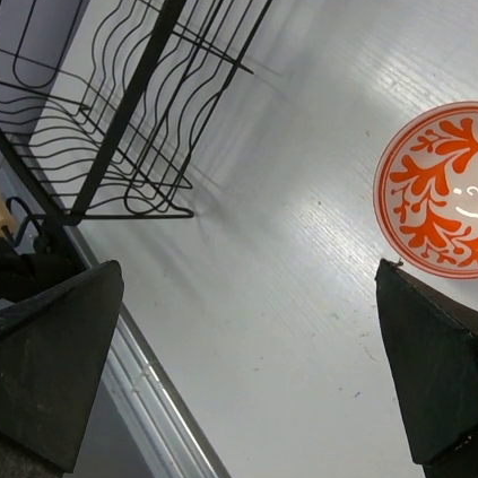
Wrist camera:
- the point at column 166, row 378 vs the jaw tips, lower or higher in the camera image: Lower
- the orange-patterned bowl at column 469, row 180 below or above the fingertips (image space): Above
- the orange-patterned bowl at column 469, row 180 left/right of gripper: Right
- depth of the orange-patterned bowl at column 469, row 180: 322 mm
